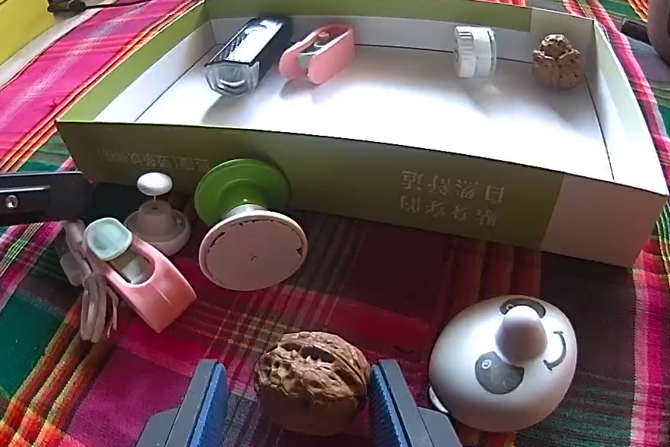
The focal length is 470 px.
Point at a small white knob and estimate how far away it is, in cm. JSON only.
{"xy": [155, 216], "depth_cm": 16.1}
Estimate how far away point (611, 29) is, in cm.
25.3
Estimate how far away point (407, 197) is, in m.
0.15
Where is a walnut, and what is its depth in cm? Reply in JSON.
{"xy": [311, 381], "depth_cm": 10.8}
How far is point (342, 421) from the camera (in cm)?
11.1
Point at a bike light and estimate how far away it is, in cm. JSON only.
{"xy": [243, 55], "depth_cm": 22.3}
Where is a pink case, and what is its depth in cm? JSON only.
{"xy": [138, 270], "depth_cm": 14.6}
